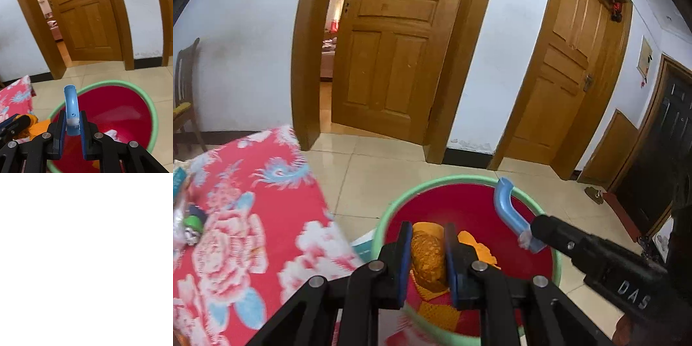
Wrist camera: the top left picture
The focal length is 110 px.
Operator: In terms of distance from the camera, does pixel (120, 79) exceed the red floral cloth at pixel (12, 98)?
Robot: yes
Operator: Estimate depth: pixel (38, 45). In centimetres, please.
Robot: I'd say 112.9 centimetres.
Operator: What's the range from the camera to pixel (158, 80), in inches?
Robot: 37.4 inches or so.
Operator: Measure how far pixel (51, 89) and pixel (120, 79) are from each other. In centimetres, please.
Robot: roughly 78.8 centimetres
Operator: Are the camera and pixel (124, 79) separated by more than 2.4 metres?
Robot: no
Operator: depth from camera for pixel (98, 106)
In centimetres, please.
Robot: Approximately 32.6 centimetres.
